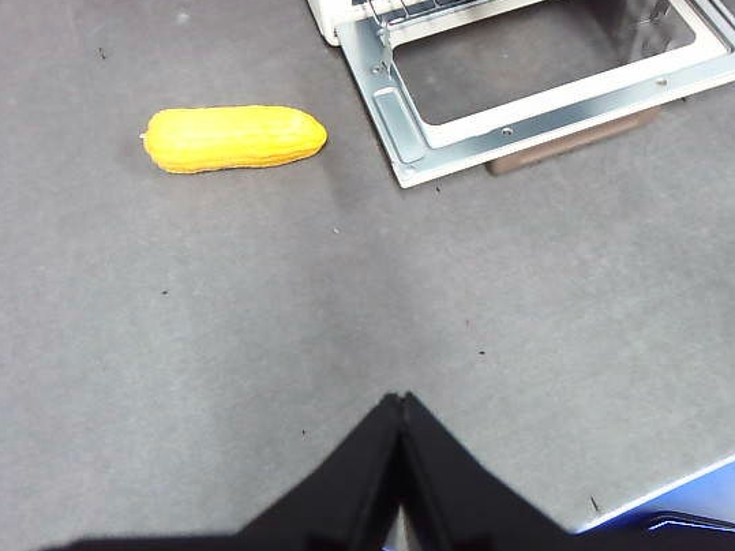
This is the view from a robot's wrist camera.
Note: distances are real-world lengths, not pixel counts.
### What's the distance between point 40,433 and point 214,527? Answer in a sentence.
I'd say 0.14 meters.

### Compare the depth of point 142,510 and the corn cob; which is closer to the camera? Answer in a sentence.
Point 142,510 is closer.

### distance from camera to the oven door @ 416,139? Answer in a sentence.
The depth is 0.44 meters.

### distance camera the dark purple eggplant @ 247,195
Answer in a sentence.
I can't tell, because I don't see any dark purple eggplant.

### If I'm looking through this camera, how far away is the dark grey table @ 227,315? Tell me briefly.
0.45 meters, roughly.

